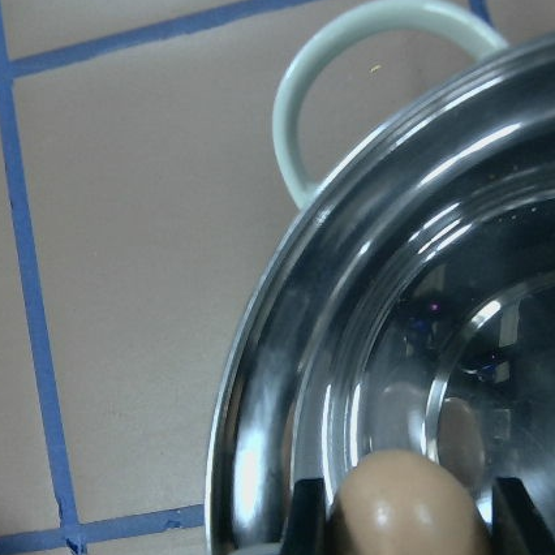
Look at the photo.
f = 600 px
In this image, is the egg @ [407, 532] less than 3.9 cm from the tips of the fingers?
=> yes
